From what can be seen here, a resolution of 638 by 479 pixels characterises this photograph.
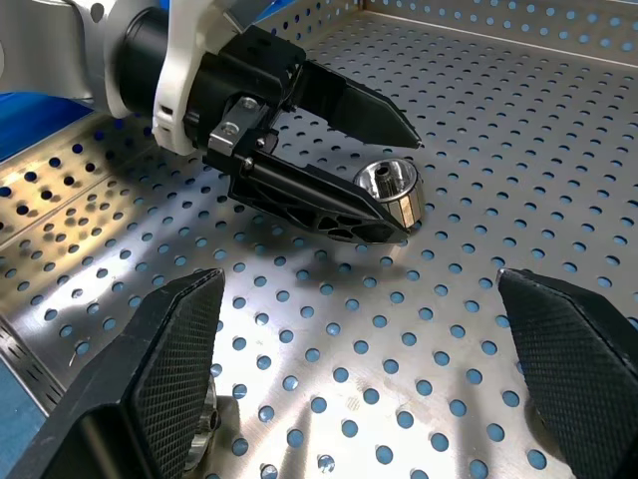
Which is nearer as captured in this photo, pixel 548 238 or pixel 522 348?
pixel 522 348

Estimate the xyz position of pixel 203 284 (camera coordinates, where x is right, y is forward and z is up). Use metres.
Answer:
(-0.025, 0.088, -0.010)

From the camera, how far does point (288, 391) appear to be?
16.4cm

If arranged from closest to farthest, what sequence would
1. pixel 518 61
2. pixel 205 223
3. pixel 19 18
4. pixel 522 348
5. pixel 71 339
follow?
pixel 522 348, pixel 19 18, pixel 71 339, pixel 205 223, pixel 518 61

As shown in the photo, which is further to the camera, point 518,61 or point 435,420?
point 518,61

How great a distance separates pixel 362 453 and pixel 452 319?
7.0 centimetres

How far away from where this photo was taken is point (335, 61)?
34.2cm

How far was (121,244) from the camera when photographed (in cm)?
22.4

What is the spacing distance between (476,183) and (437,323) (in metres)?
0.098

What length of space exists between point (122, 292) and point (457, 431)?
0.561 feet

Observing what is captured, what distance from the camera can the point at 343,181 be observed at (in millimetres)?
165

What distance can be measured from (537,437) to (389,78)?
266 millimetres

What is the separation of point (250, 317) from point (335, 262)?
5.1cm

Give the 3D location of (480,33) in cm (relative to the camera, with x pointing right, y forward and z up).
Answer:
(14.9, 34.7, 18.7)

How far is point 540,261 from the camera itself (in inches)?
7.58

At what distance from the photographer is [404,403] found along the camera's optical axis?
0.157 metres

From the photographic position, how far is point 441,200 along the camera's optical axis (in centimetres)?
22.4

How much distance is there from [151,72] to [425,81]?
219mm

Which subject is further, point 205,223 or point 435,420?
point 205,223

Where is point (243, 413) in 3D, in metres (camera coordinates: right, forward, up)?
(-0.029, 0.159, -0.071)

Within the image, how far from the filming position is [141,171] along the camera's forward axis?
26.5 cm

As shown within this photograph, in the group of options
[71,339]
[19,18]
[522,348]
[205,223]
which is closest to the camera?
[522,348]

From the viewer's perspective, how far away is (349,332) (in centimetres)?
17.9
